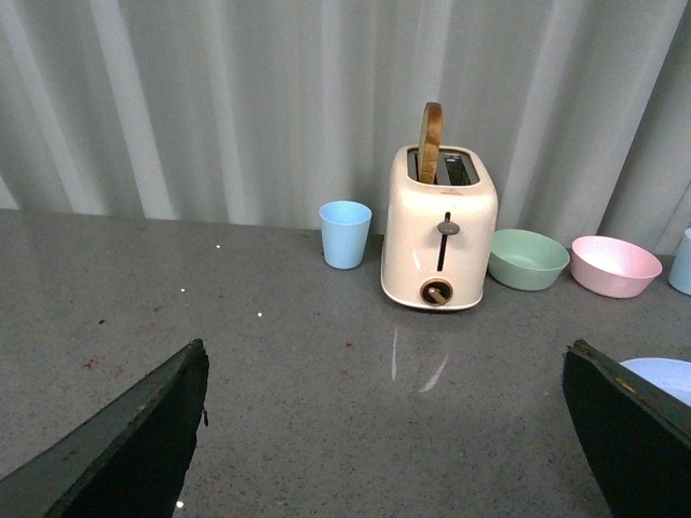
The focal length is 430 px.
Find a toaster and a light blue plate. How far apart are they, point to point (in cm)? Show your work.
Toaster: pixel (439, 221), depth ~ 48.9 cm
Light blue plate: pixel (671, 375), depth ~ 44.9 cm
Gap in the image plane ~ 28.7 cm
Depth gap = 48.9 - 44.9 = 4.0 cm
Total distance = sqrt(gap in the image plane**2 + depth gap**2) = sqrt(28.7**2 + 4.0**2) = 29.0 cm
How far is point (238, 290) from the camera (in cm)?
59.8
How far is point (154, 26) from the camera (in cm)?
61.8
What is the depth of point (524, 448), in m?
0.399
